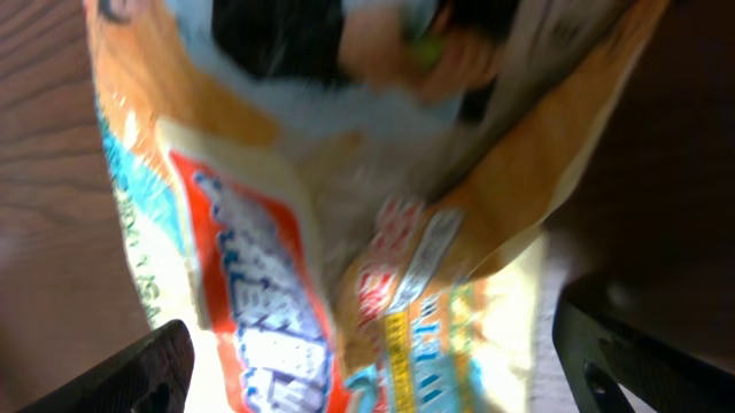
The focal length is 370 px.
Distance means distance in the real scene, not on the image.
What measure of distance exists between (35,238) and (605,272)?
0.910ft

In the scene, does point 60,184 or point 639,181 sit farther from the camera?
point 60,184

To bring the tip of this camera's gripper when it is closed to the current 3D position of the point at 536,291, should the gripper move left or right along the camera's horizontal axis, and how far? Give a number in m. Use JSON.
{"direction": "right", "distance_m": 0.044}

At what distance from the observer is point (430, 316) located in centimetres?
9.8

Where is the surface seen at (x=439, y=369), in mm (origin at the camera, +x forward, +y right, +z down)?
(105, 21, 47)

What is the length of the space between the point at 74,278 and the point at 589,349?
9.77 inches

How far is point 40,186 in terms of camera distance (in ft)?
0.62

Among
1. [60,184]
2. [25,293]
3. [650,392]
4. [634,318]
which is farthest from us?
[25,293]

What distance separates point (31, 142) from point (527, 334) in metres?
0.23

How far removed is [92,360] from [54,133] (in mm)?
152

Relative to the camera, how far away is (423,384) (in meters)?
0.10

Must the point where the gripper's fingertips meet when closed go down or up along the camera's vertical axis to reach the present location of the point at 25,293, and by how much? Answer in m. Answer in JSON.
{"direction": "down", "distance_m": 0.024}

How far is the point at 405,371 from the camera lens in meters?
0.10

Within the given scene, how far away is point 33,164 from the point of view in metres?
0.18

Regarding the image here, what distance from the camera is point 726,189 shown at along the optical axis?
0.07 metres

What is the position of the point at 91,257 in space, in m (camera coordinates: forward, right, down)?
(0.191, -0.141, 0.027)

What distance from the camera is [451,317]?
3.96 inches

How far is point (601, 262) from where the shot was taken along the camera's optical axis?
0.283 ft

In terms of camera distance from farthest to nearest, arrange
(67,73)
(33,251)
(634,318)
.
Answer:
(33,251), (67,73), (634,318)

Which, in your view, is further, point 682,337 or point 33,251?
point 33,251

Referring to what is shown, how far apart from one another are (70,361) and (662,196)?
33.4 cm

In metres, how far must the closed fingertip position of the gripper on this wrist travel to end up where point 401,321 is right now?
0.01

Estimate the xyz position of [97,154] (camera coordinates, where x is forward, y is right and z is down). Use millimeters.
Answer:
(159, -115, -22)

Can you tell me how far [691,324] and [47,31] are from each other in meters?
0.23

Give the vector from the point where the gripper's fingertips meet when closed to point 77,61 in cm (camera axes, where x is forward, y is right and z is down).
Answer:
(5.0, -11.2, -9.1)

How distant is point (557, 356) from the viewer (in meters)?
0.10

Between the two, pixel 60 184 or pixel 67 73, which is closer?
pixel 67 73
